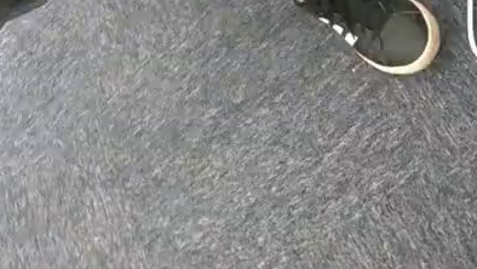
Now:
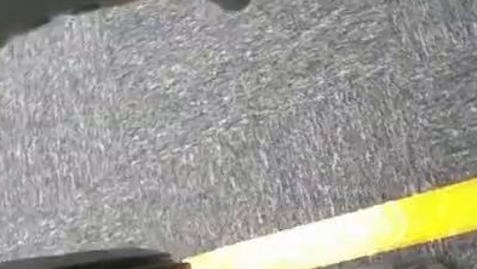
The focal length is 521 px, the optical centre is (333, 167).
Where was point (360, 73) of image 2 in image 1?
[393, 182]
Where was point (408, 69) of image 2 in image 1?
[442, 166]
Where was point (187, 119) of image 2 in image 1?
out of view
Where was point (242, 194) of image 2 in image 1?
out of view
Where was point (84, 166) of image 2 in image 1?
out of view
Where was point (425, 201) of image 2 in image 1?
out of view
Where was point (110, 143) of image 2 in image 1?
out of view
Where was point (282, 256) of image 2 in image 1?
out of view
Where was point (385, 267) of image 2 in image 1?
out of view
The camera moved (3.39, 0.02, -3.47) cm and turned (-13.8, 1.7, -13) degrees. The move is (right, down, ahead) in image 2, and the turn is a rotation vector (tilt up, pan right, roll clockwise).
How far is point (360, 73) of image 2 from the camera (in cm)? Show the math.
Match in image 1: (393, 182)
Lens distortion: small
Corrected for the turn = (393, 182) rotated by (13.8, -1.7, 13) degrees = (388, 68)
Parallax in x = 388 − 360 = 28 px
Pixels from centre = 388 − 333 = 55 px
Depth = (focal length × move right − pixels from centre × move ahead) / parallax = (521 × 3.39 − 55 × (-3.47)) / 28 = (1766.19 − (-190.85)) / 28 = 1957.04 / 28 = 69.9 cm
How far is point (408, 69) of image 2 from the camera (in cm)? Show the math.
Match in image 1: (442, 166)
Lens distortion: small
Corrected for the turn = (442, 166) rotated by (13.8, -1.7, 13) degrees = (440, 63)
Parallax in x = 440 − 408 = 32 px
Pixels from centre = 440 − 333 = 107 px
Depth = (focal length × move right − pixels from centre × move ahead) / parallax = (521 × 3.39 − 107 × (-3.47)) / 32 = (1766.19 − (-371.29)) / 32 = 2137.48 / 32 = 66.8 cm
